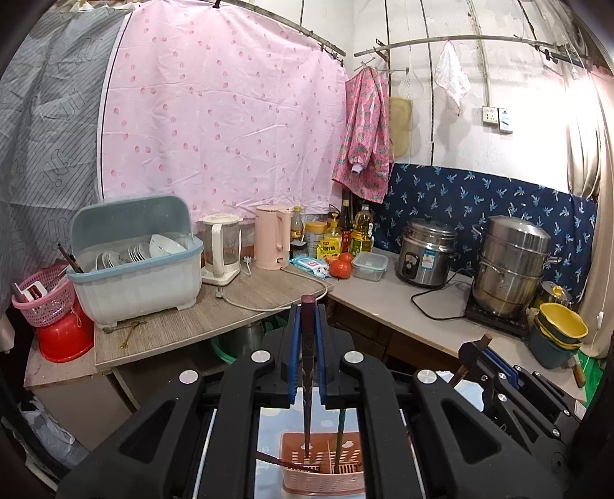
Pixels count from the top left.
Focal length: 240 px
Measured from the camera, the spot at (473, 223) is 92.7 cm away.
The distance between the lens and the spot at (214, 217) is 80.3 cm.
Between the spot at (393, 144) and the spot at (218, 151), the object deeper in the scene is the spot at (393, 144).
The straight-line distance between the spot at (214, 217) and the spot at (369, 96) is 100.4 cm.
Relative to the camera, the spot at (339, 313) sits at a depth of 100.2 cm.
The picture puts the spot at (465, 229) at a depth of 96.7 cm.
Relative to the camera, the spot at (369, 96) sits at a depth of 104.8 cm.
